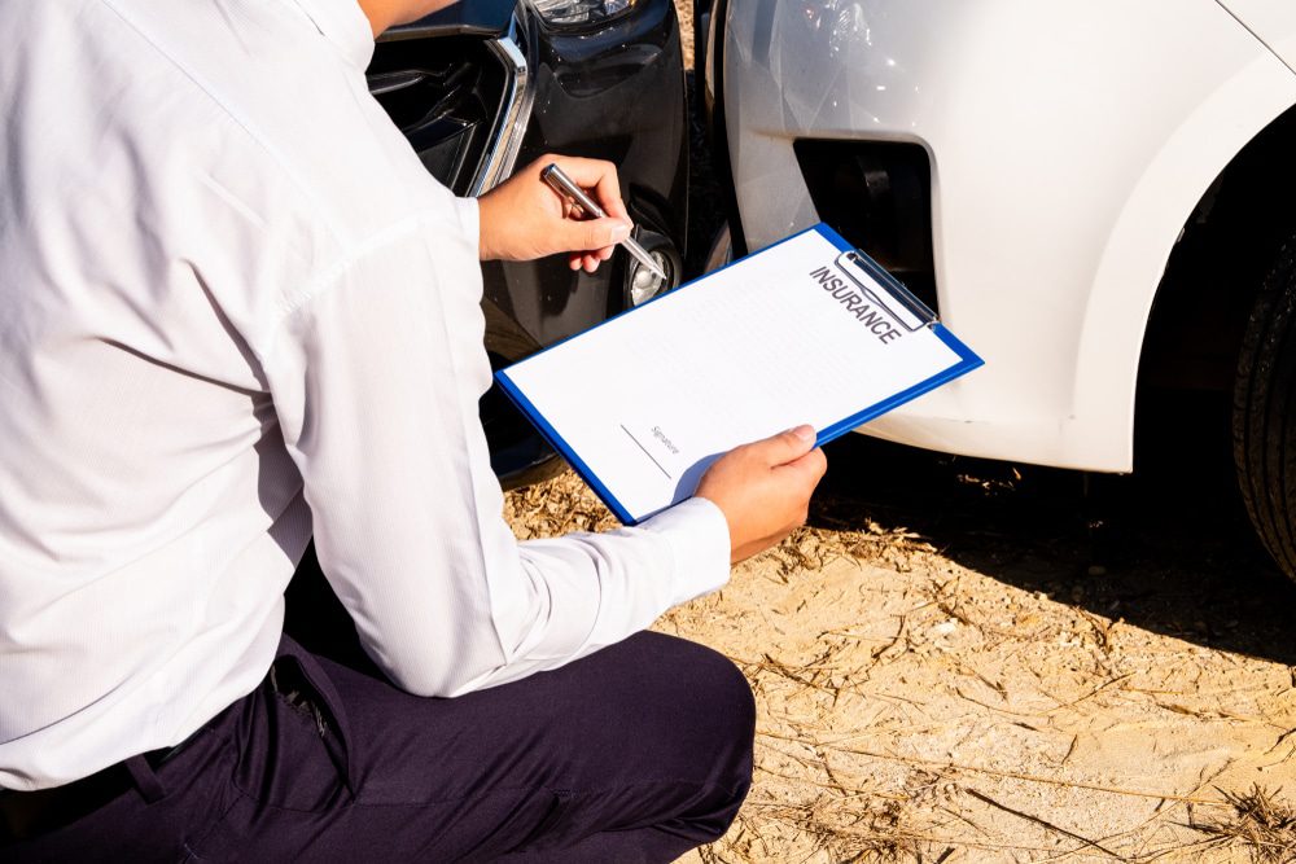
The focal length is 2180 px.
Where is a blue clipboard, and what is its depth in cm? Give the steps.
Position in the image: (845, 270)
Edge pixels: (538, 429), (931, 312)
Apparent span = sqrt((931 - 538)^2 + (429 - 312)^2) = 410 px
True span ≈ 32.2 cm
Depth = focal length * true span / apparent span = 2180 * 32.2 / 410 = 171.2 cm
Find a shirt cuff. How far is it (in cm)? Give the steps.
Position in the image: (695, 547)
Edge pixels: (688, 499), (701, 595)
Apparent span = sqrt((701 - 688)^2 + (595 - 499)^2) = 97 px
True span ≈ 7.0 cm
Depth = focal length * true span / apparent span = 2180 * 7.0 / 97 = 157.3 cm
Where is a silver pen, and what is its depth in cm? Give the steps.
Position in the image: (596, 213)
Edge pixels: (546, 167), (665, 277)
Apparent span = sqrt((665 - 546)^2 + (277 - 167)^2) = 162 px
True span ≈ 13.3 cm
Depth = focal length * true span / apparent span = 2180 * 13.3 / 162 = 179.0 cm
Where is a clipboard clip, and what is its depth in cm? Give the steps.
Position in the image: (889, 285)
Edge pixels: (840, 254), (931, 325)
Apparent span = sqrt((931 - 840)^2 + (325 - 254)^2) = 115 px
True span ≈ 9.3 cm
Depth = focal length * true span / apparent span = 2180 * 9.3 / 115 = 176.3 cm
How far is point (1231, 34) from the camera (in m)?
1.749
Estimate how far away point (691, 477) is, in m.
1.621
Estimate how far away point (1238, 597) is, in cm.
214.9
